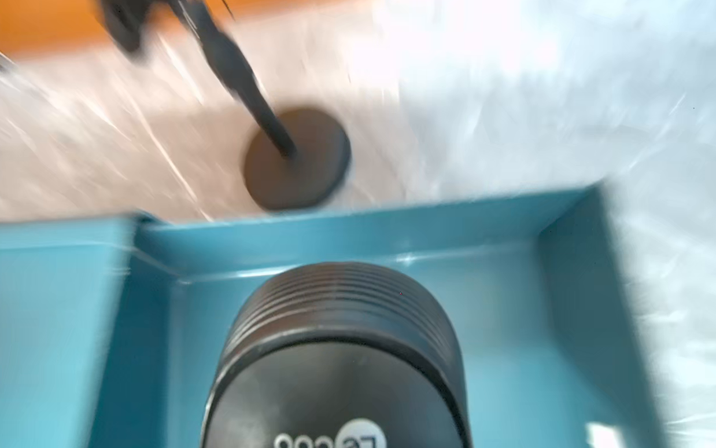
Please report the distance between the lens and the point at column 423, row 211.
=> 176 mm
Estimate the distance between the camera and the point at column 21, row 369.
=> 147 mm
I want to know how far the point at column 495, row 227 is from the camera.
=> 196 mm
For the point at column 17, row 110 and the point at column 290, row 113, which is farther from the camera?
=> The point at column 17, row 110
How far does the camera sit from the point at column 374, row 397?
=> 68 mm
Estimate the camera's range to the point at column 500, row 140.
=> 370 mm
